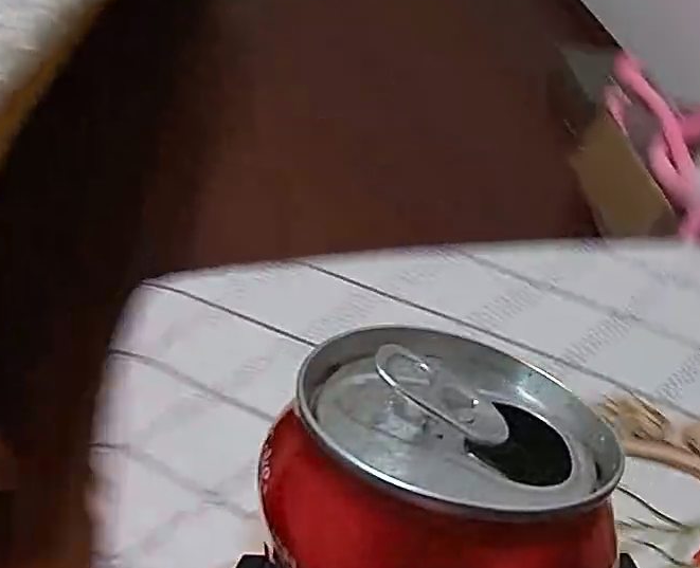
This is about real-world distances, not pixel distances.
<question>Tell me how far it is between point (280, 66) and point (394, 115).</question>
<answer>365 mm.</answer>
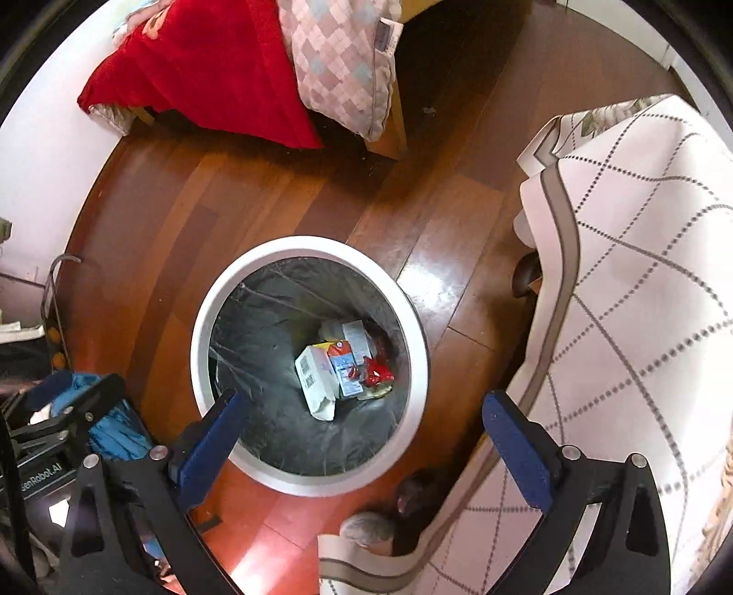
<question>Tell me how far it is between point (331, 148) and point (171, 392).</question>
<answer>737 mm.</answer>
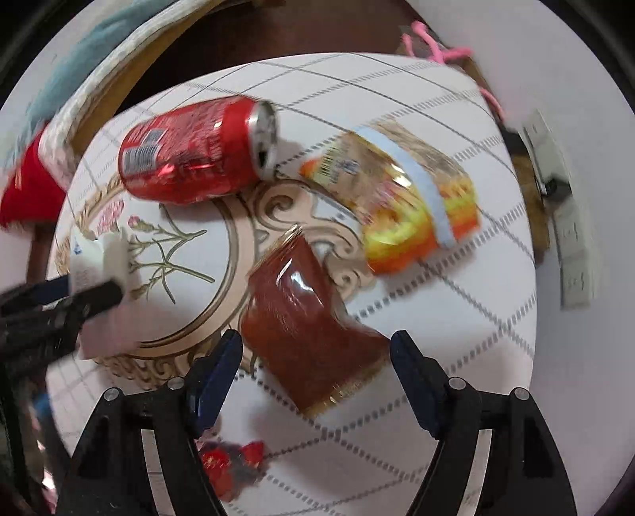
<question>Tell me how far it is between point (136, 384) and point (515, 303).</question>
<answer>290 mm.</answer>
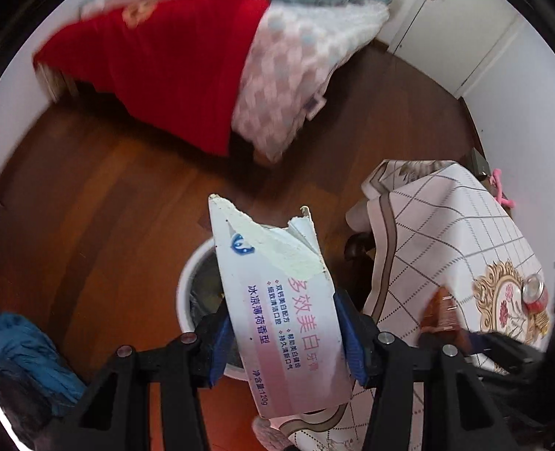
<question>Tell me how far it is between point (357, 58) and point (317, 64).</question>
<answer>1431 mm.</answer>
